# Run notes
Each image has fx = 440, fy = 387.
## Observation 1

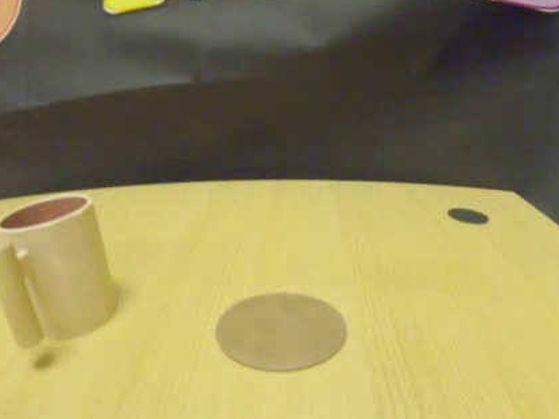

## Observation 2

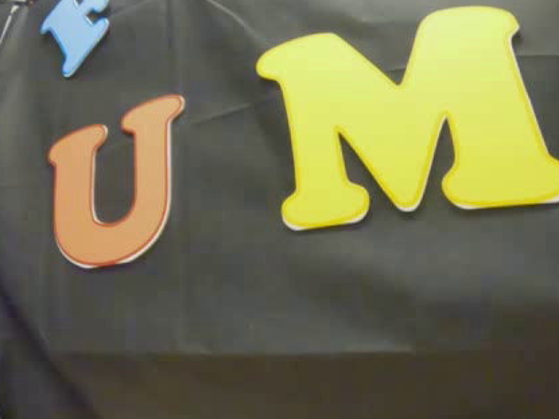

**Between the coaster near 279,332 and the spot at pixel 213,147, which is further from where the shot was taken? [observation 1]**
the spot at pixel 213,147

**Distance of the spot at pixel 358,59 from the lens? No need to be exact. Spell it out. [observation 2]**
fifty-five centimetres

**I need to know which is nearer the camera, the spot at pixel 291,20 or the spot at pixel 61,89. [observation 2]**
the spot at pixel 291,20

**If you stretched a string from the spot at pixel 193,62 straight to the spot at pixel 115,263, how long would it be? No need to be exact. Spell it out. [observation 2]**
forty centimetres

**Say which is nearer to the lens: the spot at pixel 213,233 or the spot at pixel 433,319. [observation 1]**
the spot at pixel 433,319

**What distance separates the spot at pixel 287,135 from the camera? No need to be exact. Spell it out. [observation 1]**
sixty-five centimetres

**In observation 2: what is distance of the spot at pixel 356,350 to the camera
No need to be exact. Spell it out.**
forty-seven centimetres

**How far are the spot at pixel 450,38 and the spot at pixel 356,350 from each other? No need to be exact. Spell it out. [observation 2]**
forty-seven centimetres

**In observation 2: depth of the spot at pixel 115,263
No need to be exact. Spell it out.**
sixty-six centimetres

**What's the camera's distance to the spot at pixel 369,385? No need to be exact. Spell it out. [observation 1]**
twenty-one centimetres

